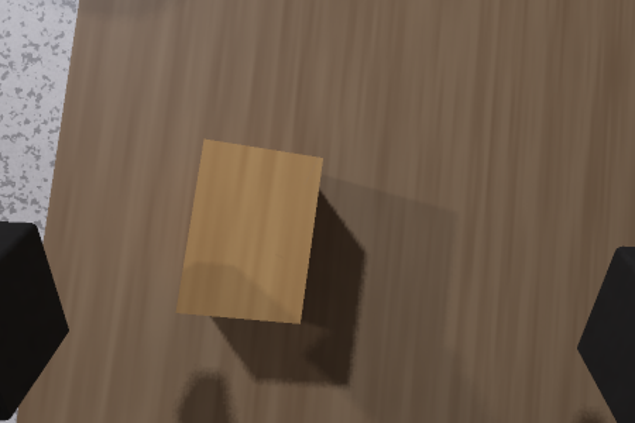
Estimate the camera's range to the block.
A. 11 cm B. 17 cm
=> A. 11 cm
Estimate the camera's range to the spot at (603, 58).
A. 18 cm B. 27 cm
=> A. 18 cm
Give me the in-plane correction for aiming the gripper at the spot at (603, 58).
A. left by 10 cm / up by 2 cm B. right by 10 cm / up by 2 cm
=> B. right by 10 cm / up by 2 cm
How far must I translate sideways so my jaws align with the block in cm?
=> Left by 2 cm.
